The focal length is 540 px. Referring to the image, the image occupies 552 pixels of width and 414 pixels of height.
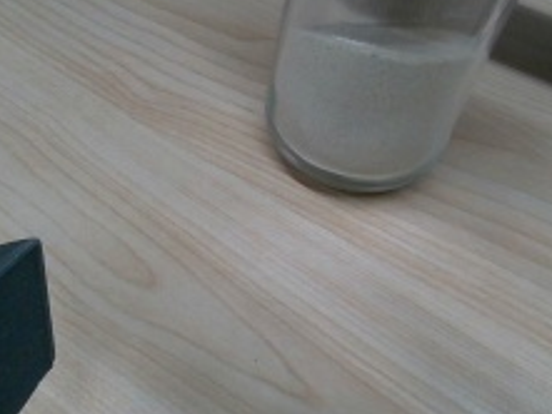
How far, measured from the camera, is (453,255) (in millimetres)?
115

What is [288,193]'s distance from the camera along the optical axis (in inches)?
4.71

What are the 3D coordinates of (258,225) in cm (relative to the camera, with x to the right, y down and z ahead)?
(-0.4, 0.4, 11.2)

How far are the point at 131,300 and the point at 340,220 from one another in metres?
0.05

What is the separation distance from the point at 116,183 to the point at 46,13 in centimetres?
7.4

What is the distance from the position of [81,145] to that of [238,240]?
1.68 inches

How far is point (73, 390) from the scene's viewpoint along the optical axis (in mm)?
81

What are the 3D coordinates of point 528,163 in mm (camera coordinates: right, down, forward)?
(65, -11, 143)

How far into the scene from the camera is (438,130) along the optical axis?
4.43 inches

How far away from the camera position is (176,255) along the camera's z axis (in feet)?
0.34

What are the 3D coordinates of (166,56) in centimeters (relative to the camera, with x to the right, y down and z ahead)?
(-3.0, -4.2, 15.0)

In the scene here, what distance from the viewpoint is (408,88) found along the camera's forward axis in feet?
0.33

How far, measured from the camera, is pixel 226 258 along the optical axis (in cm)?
10.4

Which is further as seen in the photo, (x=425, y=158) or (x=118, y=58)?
(x=118, y=58)

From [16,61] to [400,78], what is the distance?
0.322ft

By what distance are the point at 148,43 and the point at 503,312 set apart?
0.376ft

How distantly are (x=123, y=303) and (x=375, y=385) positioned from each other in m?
0.04

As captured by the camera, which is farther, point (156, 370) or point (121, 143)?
point (121, 143)

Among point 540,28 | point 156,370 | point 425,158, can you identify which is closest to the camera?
point 156,370

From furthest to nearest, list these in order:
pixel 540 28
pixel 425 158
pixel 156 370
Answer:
pixel 540 28 > pixel 425 158 > pixel 156 370

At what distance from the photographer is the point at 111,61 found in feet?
0.47

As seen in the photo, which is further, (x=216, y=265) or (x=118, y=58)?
(x=118, y=58)

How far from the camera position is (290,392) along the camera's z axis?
0.09 metres
